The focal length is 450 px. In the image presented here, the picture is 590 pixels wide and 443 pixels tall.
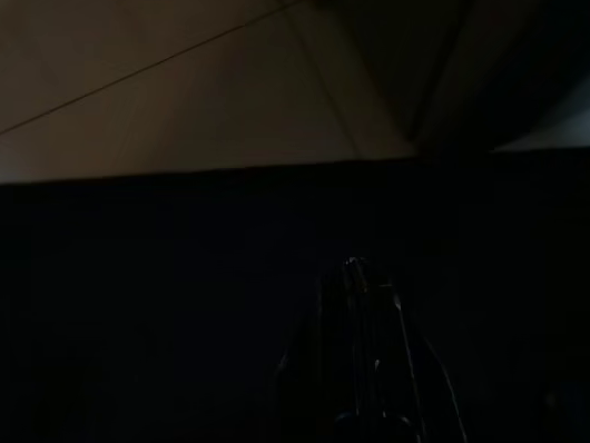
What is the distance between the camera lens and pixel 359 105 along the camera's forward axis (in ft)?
2.366

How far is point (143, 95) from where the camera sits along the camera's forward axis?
30.81 inches

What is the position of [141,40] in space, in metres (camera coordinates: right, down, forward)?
(-0.270, -0.321, 0.800)

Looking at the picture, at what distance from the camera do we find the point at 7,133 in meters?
0.804

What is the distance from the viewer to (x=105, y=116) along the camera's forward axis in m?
0.783

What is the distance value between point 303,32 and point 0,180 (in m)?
0.589

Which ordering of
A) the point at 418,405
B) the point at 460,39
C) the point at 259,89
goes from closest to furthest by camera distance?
the point at 418,405
the point at 460,39
the point at 259,89

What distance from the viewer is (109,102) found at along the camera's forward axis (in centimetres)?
78.7

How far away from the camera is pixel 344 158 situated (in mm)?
701

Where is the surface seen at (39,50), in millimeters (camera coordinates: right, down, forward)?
(-461, -309, 822)

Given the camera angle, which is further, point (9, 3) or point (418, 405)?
point (9, 3)

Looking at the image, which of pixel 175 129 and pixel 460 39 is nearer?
pixel 460 39

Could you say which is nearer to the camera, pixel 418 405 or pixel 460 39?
pixel 418 405

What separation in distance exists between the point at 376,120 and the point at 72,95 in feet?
1.748

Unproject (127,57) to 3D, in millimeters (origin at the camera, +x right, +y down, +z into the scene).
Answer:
(-295, -290, 798)

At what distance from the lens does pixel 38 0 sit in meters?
0.841

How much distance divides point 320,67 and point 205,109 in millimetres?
207

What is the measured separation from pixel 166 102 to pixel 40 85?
0.239 meters

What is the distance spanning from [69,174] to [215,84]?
0.290 metres

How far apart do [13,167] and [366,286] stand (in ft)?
2.857

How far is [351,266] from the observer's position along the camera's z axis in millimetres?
93

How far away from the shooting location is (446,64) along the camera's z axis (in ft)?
1.384

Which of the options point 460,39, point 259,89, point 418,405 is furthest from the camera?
point 259,89
